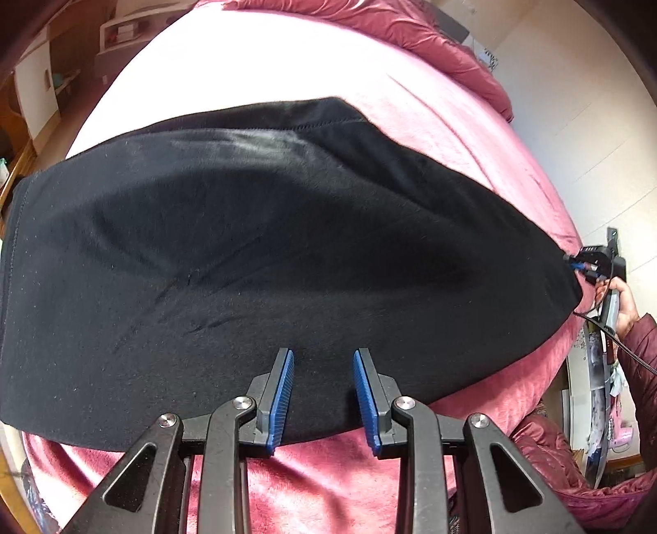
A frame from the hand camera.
The camera is separated from the spot at (231,392) by 11.3 cm.
Looking through the camera, the spot at (341,473) is about 12.0 cm away.
The spot at (304,84) lies at roughly 24.1 cm from the camera.
The nearer to the camera, of the spot at (503,128) and the spot at (198,266), is the spot at (198,266).
The direct distance between the spot at (198,266) and the spot at (428,338) works out to 15.6 cm.
